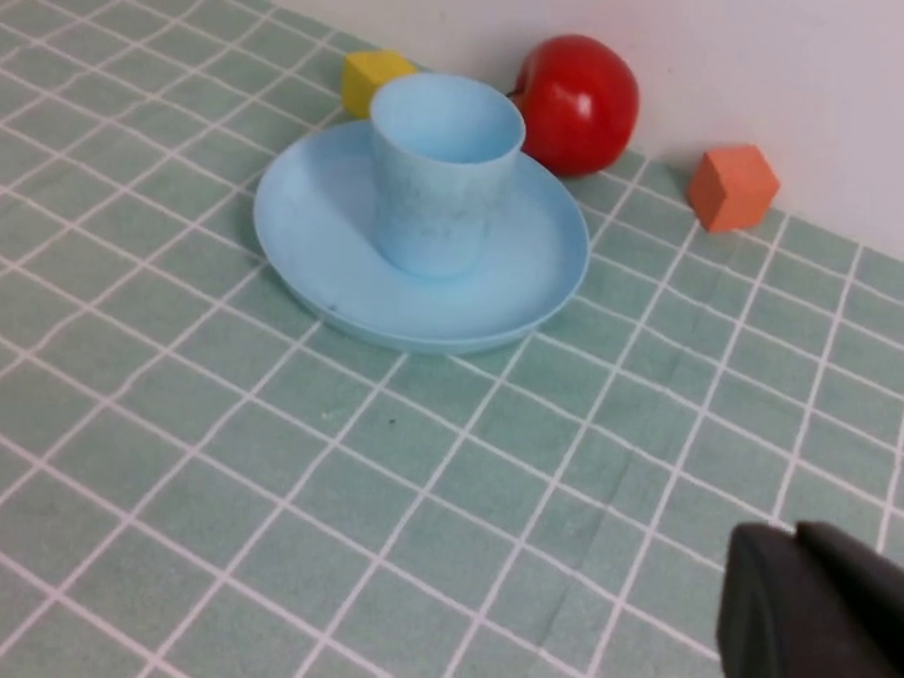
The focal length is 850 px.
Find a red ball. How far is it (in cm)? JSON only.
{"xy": [578, 103], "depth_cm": 50.6}
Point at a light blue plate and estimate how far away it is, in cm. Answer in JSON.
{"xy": [318, 233], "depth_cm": 48.3}
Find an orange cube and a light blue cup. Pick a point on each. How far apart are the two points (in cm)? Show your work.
Orange cube: pixel (733, 185), depth ≈ 51.6 cm
Light blue cup: pixel (441, 170), depth ≈ 40.4 cm
Difference across the image ≈ 17.6 cm
Depth difference = 51.6 - 40.4 = 11.2 cm
Total distance = √(difference across the image² + depth difference²) = √(17.6² + 11.2²) = 20.9 cm
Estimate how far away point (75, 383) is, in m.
0.40
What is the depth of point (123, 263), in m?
0.45
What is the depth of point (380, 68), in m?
0.54
